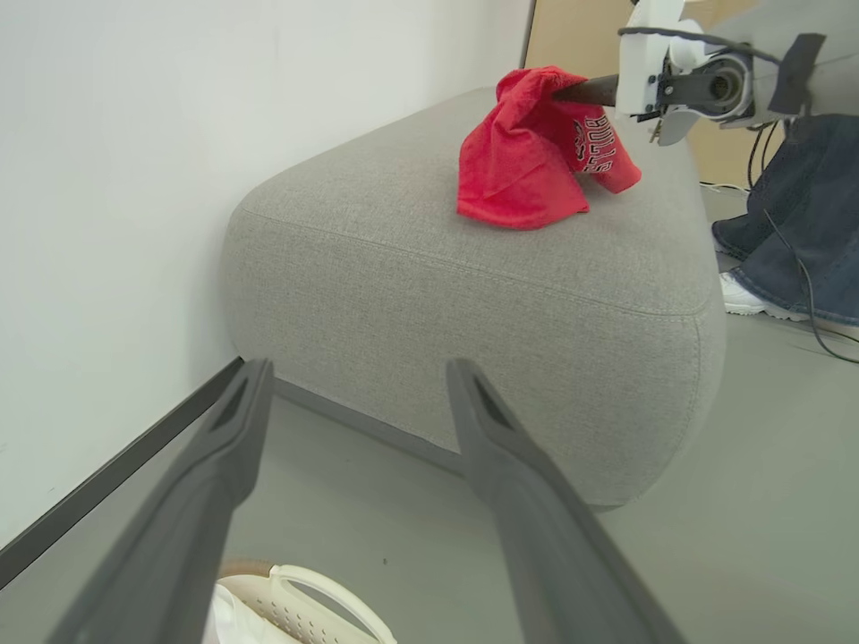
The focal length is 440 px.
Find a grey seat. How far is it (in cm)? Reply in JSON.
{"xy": [475, 269], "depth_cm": 41.0}
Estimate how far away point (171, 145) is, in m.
0.50
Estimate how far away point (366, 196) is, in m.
0.49
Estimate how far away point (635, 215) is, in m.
0.43
